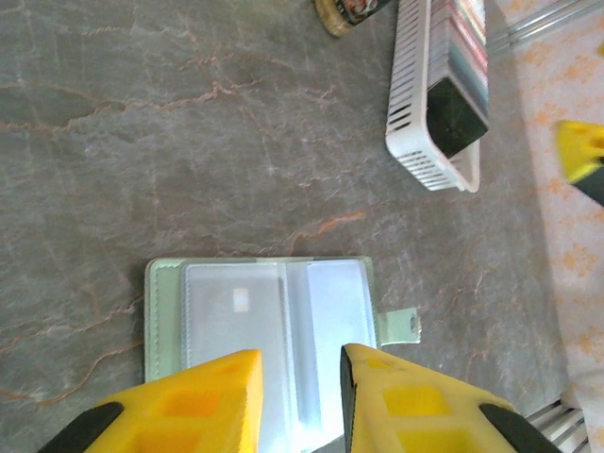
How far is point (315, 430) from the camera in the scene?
19.1cm

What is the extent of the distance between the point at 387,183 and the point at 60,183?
0.233m

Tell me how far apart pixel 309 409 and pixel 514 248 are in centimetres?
44.3

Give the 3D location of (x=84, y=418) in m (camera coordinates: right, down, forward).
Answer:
(-0.036, 0.032, 0.061)

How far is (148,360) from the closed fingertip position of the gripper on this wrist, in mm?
79

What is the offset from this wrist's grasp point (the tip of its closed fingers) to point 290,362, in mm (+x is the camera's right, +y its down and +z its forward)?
(-5, 34, 94)

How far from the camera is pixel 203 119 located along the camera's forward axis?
0.623 feet

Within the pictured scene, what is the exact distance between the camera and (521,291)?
1.638 feet

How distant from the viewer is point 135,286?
0.499 feet

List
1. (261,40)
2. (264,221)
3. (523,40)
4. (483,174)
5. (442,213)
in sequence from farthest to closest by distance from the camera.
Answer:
1. (523,40)
2. (483,174)
3. (442,213)
4. (261,40)
5. (264,221)

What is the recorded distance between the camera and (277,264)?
7.64 inches

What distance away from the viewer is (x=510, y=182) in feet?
1.823

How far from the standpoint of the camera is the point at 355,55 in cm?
30.6

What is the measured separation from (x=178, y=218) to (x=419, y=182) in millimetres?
245

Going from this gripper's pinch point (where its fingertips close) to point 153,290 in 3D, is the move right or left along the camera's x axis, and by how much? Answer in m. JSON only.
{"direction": "left", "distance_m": 0.059}

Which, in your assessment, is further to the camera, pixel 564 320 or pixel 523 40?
pixel 523 40

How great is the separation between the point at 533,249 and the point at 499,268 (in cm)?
17.2

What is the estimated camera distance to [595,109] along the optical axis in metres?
0.674

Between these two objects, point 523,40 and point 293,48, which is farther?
point 523,40

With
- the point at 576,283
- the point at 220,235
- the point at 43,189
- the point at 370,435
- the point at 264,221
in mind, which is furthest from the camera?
the point at 576,283

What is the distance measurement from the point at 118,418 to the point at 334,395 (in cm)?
16.2

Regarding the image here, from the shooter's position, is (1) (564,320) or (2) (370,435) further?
(1) (564,320)

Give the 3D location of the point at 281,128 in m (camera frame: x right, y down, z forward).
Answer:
(-0.010, -0.061, 0.229)

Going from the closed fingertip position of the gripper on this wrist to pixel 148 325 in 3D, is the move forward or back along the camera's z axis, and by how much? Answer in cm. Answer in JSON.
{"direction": "forward", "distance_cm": 5.2}

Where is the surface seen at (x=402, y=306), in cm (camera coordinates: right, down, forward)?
(8.2, 6.1, 28.8)

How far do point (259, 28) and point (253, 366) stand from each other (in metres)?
0.217

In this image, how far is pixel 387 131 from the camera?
1.024 feet
